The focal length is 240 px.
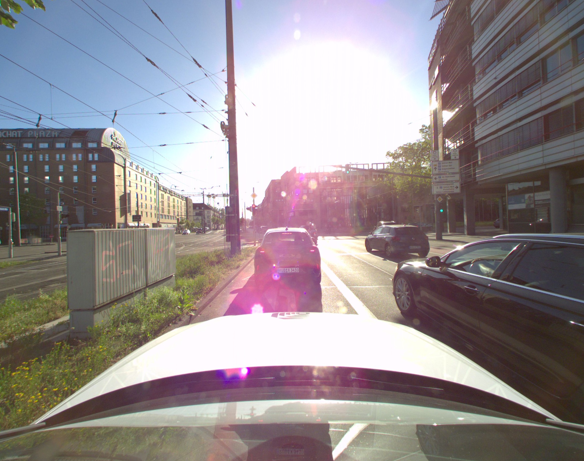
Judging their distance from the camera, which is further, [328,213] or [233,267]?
[328,213]

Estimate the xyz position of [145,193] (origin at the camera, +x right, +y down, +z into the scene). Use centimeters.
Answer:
(-4917, -1236, 7718)

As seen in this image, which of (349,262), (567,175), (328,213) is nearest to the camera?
(349,262)

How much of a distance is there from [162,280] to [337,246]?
12411mm

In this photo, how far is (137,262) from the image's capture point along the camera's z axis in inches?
162

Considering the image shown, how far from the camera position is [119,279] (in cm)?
366

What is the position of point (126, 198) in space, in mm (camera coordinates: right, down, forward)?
(-46282, -8713, 64320)

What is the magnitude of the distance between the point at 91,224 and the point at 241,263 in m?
69.6

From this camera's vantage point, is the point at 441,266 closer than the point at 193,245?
Yes

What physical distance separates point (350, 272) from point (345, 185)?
70.0 metres

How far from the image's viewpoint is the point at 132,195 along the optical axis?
225 feet

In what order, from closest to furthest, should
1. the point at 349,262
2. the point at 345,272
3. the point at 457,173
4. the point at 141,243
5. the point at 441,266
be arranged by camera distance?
the point at 441,266
the point at 141,243
the point at 345,272
the point at 349,262
the point at 457,173

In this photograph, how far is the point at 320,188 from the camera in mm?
75757

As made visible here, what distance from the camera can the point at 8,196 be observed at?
56876 mm

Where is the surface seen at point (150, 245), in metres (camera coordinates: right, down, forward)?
(-2.77, 0.28, 4.54)

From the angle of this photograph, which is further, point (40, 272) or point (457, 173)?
point (457, 173)

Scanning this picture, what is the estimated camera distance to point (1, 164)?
5651cm

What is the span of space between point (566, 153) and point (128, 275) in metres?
19.7

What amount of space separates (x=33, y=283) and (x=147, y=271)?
696 centimetres

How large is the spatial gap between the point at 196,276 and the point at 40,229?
79013 mm

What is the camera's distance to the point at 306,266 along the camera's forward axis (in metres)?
5.66

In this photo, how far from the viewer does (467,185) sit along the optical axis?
23.0m

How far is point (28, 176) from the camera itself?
56.9 metres
